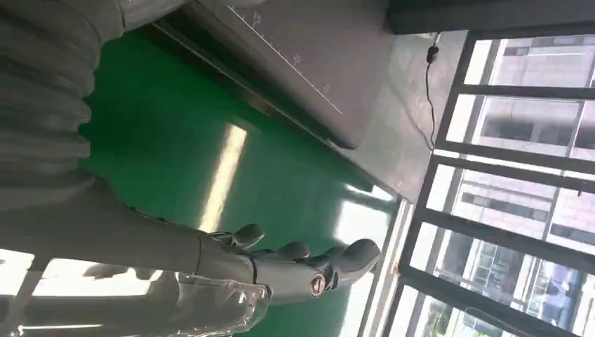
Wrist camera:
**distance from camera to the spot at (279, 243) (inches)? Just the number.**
16.5

